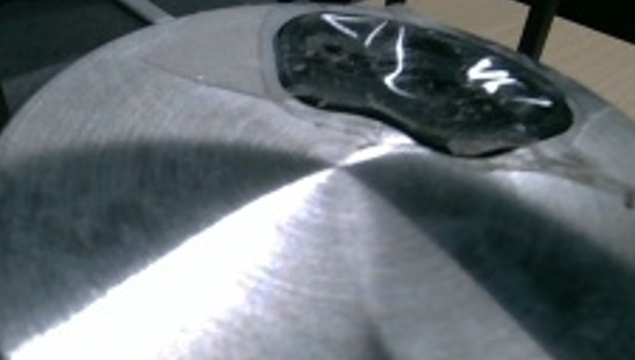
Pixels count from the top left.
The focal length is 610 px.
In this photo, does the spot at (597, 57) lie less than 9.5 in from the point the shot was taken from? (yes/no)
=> no
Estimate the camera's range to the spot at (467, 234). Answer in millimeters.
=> around 71 mm
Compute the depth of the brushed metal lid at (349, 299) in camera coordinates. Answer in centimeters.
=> around 6.3 cm
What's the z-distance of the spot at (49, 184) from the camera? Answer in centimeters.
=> around 6.7 cm
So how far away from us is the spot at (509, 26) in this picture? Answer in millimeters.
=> around 627 mm
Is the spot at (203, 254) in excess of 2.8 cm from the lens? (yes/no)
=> yes
